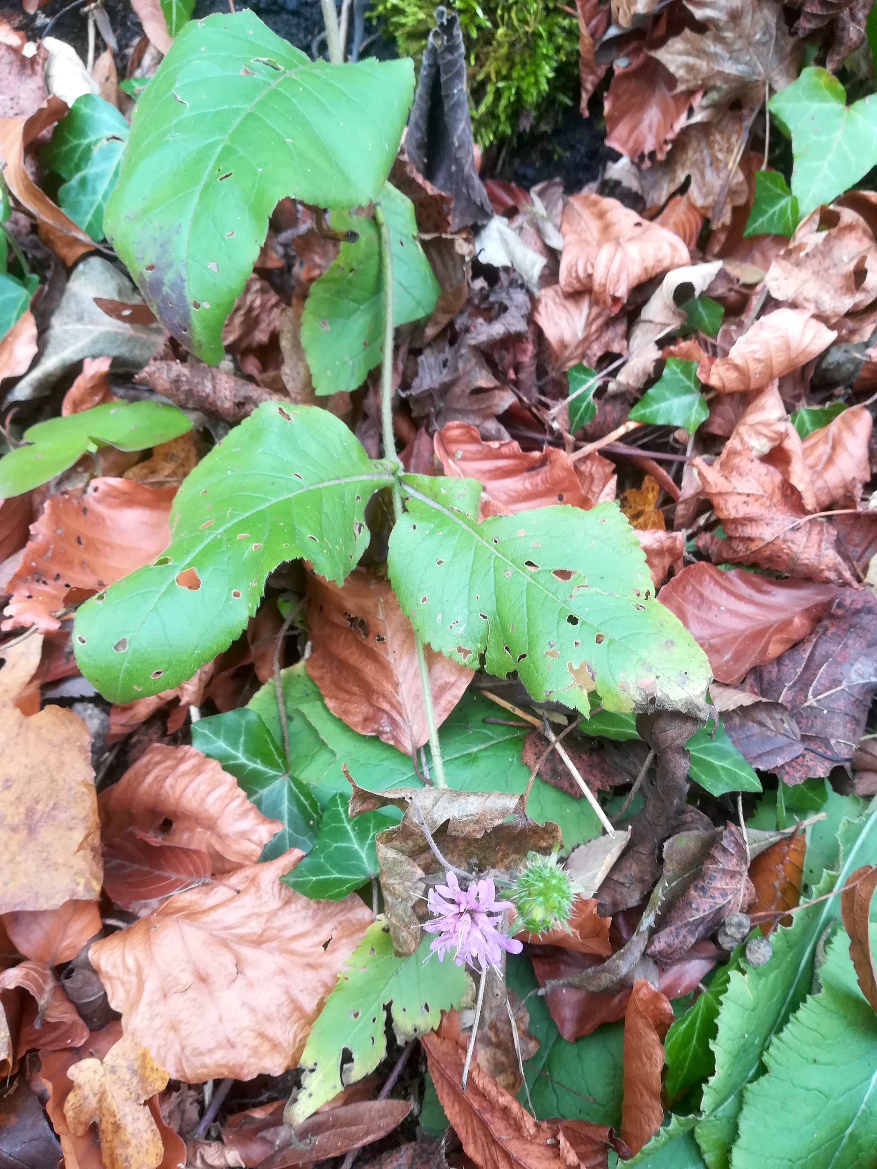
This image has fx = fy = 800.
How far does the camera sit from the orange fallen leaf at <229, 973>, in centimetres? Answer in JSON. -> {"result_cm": 24.7}
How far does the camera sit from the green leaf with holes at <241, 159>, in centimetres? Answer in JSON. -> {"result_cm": 22.9}
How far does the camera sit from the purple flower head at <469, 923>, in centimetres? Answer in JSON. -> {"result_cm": 21.3}
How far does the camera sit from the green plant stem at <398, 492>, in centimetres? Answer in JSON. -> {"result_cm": 28.2}
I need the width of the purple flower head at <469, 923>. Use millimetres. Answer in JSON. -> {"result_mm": 27}
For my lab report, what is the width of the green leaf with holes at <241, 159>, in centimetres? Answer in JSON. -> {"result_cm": 7.1}
